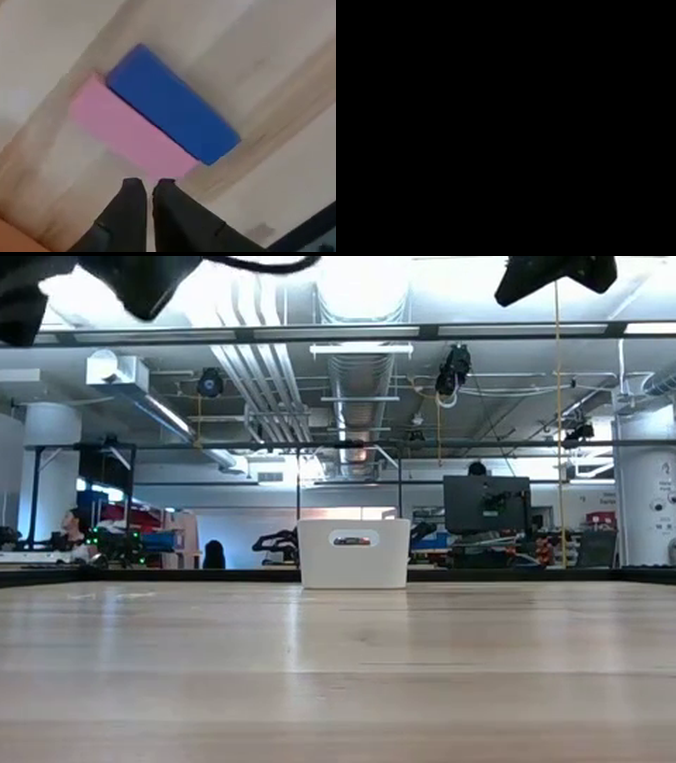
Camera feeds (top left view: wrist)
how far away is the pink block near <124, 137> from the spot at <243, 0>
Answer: 89 millimeters
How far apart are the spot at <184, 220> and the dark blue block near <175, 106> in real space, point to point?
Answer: 109 millimeters
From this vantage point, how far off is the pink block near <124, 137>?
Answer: 186 millimeters
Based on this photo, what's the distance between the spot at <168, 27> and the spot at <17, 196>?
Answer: 138 millimeters
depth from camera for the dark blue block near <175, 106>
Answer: 182 millimeters
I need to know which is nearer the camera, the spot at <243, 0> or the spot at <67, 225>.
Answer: The spot at <243, 0>
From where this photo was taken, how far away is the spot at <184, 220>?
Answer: 77 millimeters
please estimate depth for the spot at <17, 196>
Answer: 209 millimeters
